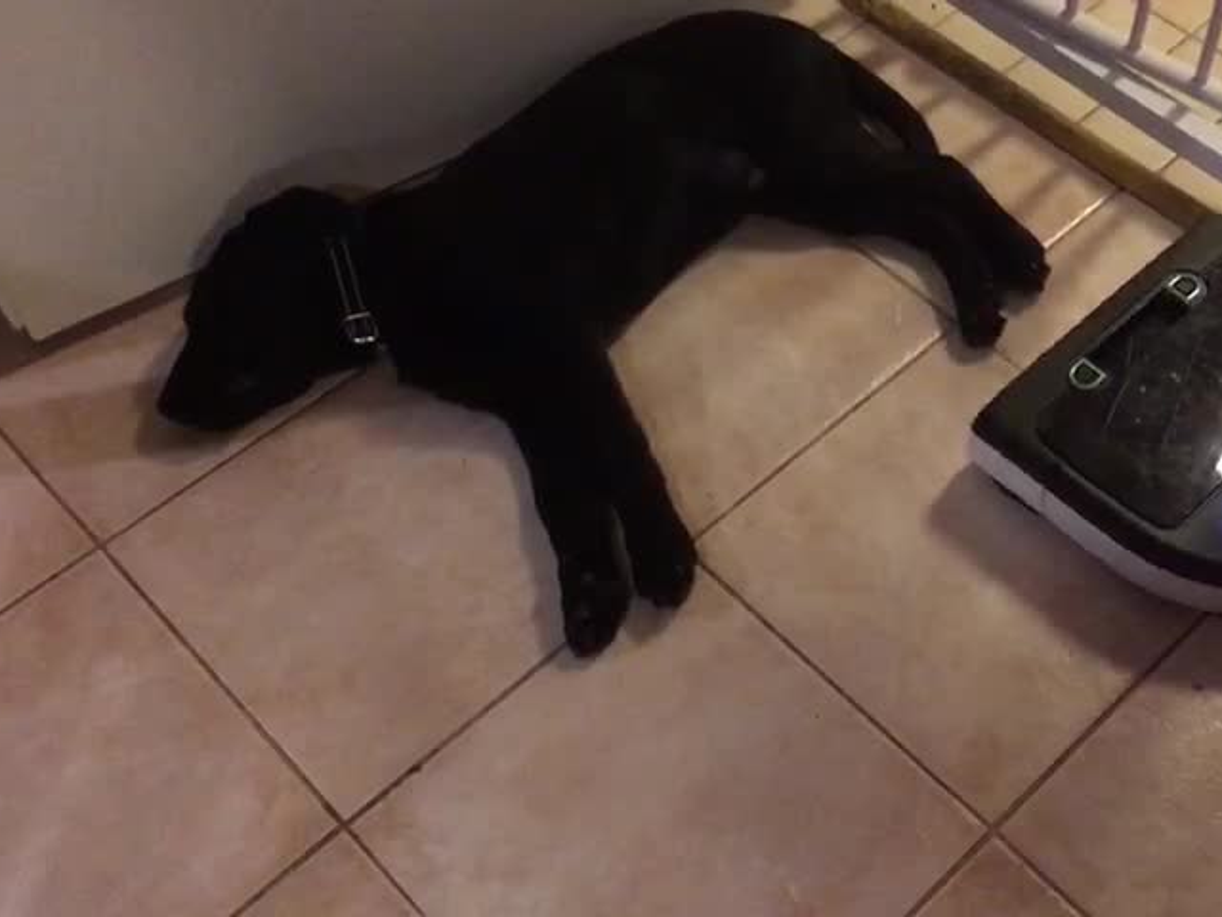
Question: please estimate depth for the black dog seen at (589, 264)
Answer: Approximately 1.91 m

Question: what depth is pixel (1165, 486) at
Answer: Approximately 1.81 m

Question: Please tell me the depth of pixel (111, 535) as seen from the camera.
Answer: Approximately 1.88 m

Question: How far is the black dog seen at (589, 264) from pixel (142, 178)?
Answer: Approximately 0.34 m

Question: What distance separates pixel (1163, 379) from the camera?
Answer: Approximately 1.86 m

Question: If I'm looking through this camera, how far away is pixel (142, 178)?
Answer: Approximately 1.92 m

